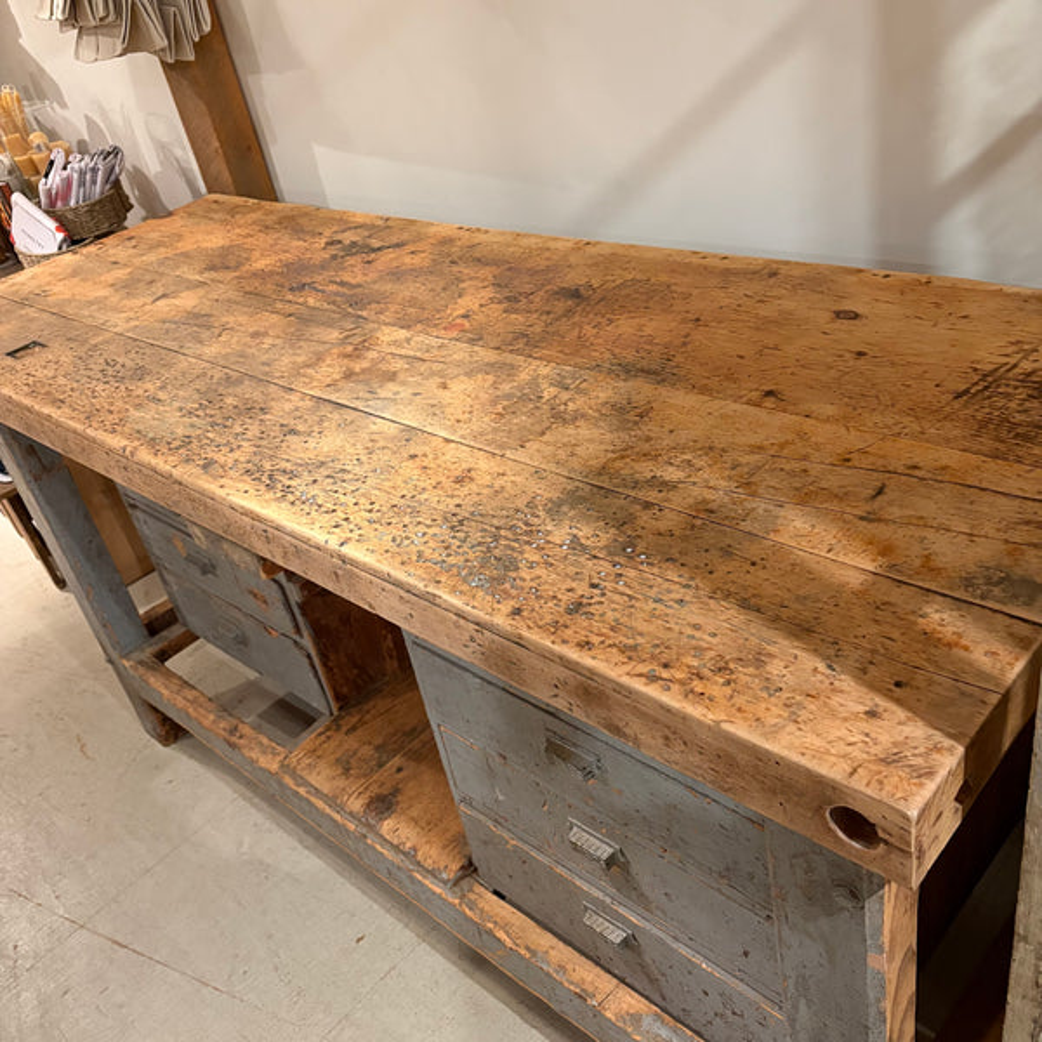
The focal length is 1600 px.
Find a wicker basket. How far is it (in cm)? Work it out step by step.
Pixel: (94, 214)
Edge pixels: (23, 261), (131, 202)
Apparent size = √((131 − 23)² + (261 − 202)²) = 123 px
True size ≈ 24.0 cm
Depth = focal length × true size / apparent size = 1600 × 24.0 / 123 = 312.2 cm
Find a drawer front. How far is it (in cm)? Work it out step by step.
Pixel: (594, 780)
Edge pixels: (414, 666), (768, 877)
Apparent size = √((768 − 414)² + (877 − 666)²) = 412 px
True size ≈ 49.0 cm
Depth = focal length × true size / apparent size = 1600 × 49.0 / 412 = 190.3 cm
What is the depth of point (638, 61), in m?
2.485
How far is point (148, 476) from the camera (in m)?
2.118
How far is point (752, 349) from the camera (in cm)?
207.3
